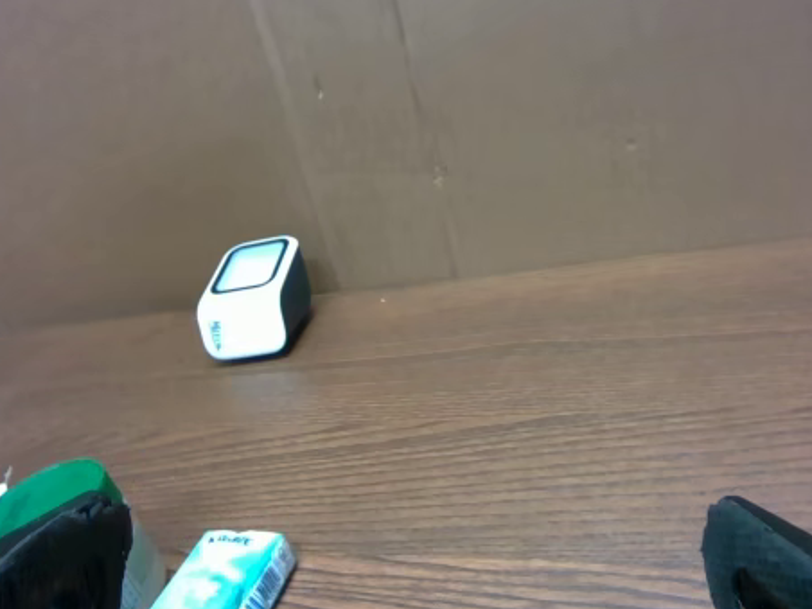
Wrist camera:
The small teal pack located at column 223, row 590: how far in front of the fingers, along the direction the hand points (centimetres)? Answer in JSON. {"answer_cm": 13.7}
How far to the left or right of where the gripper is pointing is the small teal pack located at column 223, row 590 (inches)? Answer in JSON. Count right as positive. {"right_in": -4.1}
